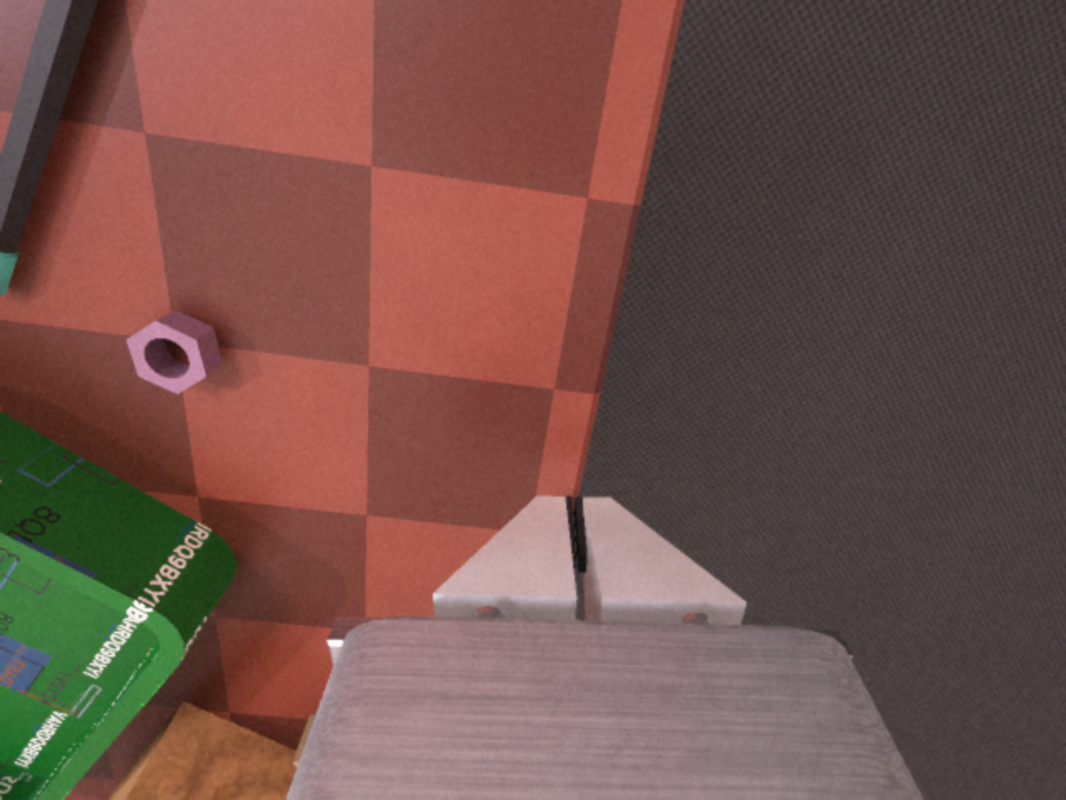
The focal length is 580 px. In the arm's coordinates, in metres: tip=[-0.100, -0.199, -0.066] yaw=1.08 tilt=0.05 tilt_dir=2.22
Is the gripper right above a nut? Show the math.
Nut: at (164, 362)
Spot straight below the gripper: (570, 474)
Error right in the picture ≈ -0.101 m
Error up in the picture ≈ 0.034 m
Picture right, in the arm's axes = (cos(yaw), sin(yaw)) = (cos(1.08), sin(1.08)) = (0.471, 0.882)
Picture up, in the arm's axes = (-sin(yaw), cos(yaw)) = (-0.882, 0.471)
Move = error right × picture right + error up × picture up = -0.101 × (0.471, 0.882) + 0.034 × (-0.882, 0.471) = (-0.078, -0.073) m
Target = tip + move = (-0.100, -0.199) + (-0.078, -0.073) = (-0.178, -0.272) m
Length of the move = √((-0.078)² + (-0.073)²) = 0.107 m
Lined up (within 0.02 m)? 0.107 ≥ 0.02, so no
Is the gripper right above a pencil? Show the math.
Pencil: at (37, 117)
Spot straight below the gripper: (570, 474)
Error right in the picture ≈ -0.110 m
Error up in the picture ≈ 0.086 m
Picture right, in the arm's axes = (cos(yaw), sin(yaw)) = (cos(1.08), sin(1.08)) = (0.471, 0.882)
Picture up, in the arm's axes = (-sin(yaw), cos(yaw)) = (-0.882, 0.471)
Move = error right × picture right + error up × picture up = -0.110 × (0.471, 0.882) + 0.086 × (-0.882, 0.471) = (-0.128, -0.057) m
Target = tip + move = (-0.100, -0.199) + (-0.128, -0.057) = (-0.228, -0.256) m
Length of the move = √((-0.128)² + (-0.057)²) = 0.140 m
Lined up (within 0.02 m)? 0.140 ≥ 0.02, so no
